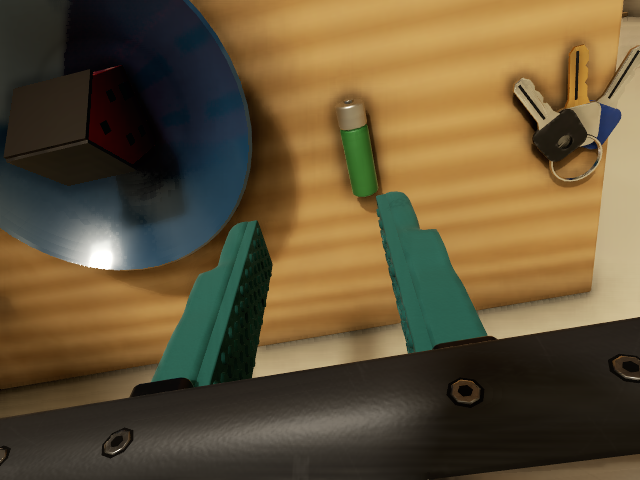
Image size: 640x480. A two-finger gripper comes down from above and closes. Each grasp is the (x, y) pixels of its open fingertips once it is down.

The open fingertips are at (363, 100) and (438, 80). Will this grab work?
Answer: No

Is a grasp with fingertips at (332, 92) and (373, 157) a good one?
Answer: No

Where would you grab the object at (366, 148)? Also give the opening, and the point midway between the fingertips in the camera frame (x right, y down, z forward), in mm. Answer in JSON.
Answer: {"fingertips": [[322, 152], [391, 138]], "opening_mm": 37, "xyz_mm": [20, -50, 225]}

